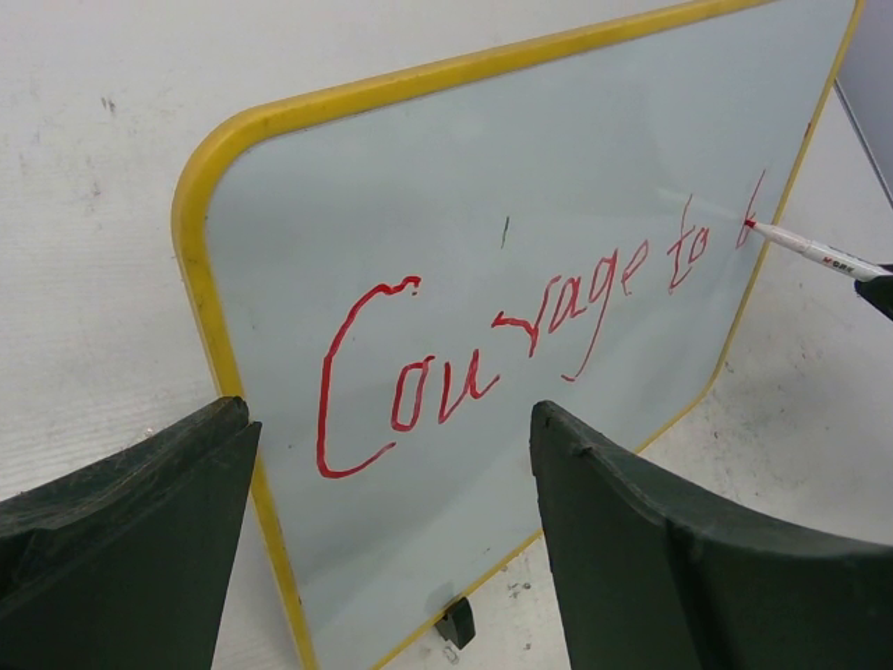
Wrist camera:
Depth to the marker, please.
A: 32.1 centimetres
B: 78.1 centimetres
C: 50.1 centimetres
A
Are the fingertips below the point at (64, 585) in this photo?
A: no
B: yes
A
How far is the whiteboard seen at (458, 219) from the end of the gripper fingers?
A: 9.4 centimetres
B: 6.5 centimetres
B
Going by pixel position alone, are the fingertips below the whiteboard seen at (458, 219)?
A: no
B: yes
B
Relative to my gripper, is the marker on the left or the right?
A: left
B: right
B
